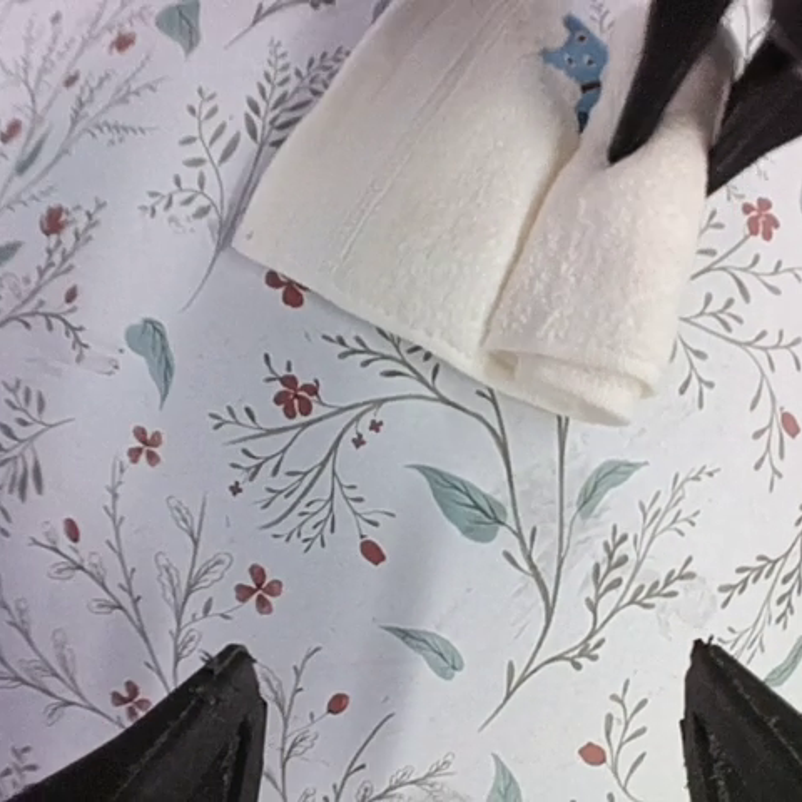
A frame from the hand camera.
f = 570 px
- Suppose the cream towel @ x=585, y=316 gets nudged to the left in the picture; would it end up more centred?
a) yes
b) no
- a
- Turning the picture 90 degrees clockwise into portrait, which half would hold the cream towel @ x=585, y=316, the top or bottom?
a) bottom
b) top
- a
